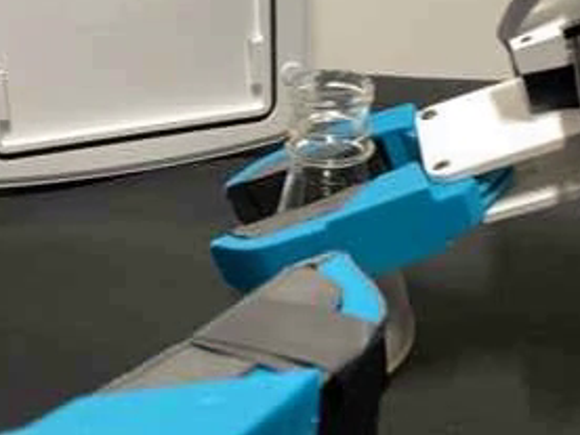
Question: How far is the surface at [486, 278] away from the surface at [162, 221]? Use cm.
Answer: 19.4 cm

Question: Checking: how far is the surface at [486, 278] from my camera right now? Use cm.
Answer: 51.6 cm

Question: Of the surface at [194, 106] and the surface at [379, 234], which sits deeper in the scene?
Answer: the surface at [194, 106]

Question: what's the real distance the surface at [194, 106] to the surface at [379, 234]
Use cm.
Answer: 31.7 cm

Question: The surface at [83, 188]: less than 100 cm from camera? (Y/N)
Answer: Y

